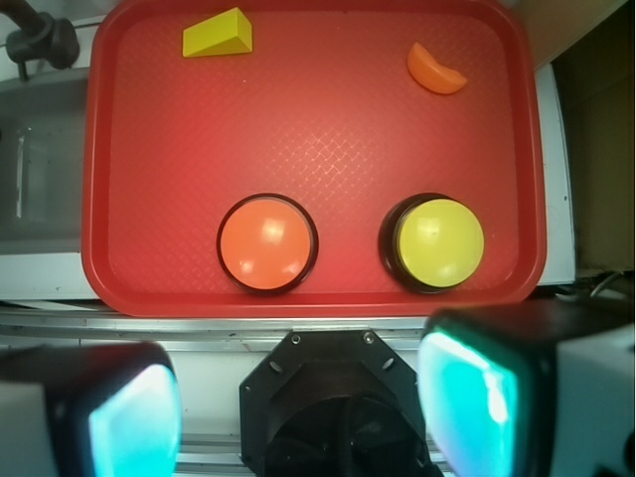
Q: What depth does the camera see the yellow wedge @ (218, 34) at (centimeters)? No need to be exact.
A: Looks like 29 cm.
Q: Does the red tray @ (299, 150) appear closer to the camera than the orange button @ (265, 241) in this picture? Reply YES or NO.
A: NO
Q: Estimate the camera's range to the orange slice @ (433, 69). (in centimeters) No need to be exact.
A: The camera is 28 cm from the orange slice @ (433, 69).
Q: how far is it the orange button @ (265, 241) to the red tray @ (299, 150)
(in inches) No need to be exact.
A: Just about 4 in.
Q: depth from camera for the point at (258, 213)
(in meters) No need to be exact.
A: Estimated at 0.26 m.
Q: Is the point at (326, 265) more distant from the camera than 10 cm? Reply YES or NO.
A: YES
